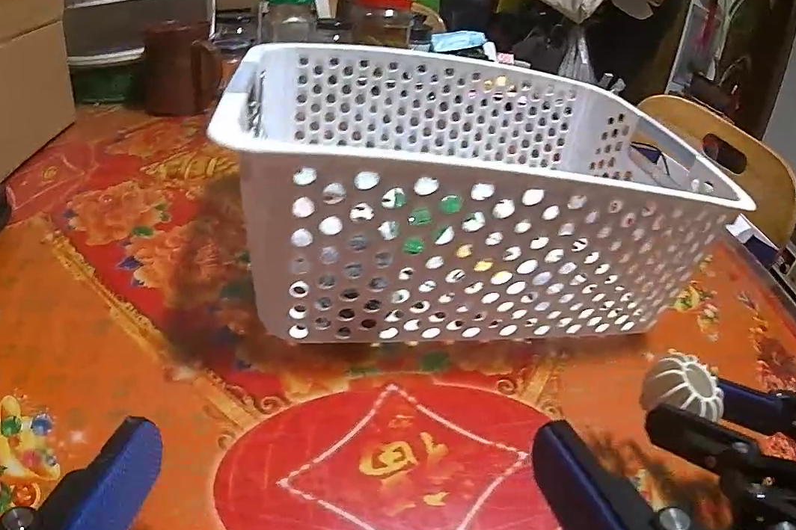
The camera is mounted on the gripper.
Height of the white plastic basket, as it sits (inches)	4.9
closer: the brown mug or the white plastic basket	white plastic basket
